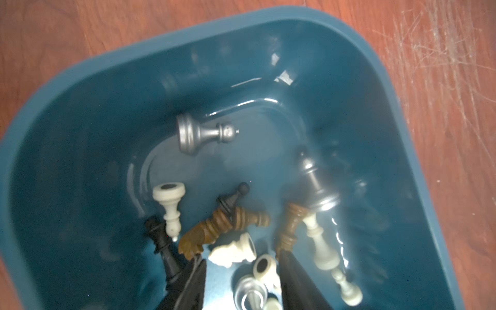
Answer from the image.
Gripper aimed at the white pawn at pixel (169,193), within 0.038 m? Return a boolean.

False

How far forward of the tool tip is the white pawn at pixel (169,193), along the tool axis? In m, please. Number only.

0.031

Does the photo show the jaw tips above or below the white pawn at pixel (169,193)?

Below

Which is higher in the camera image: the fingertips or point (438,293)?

The fingertips

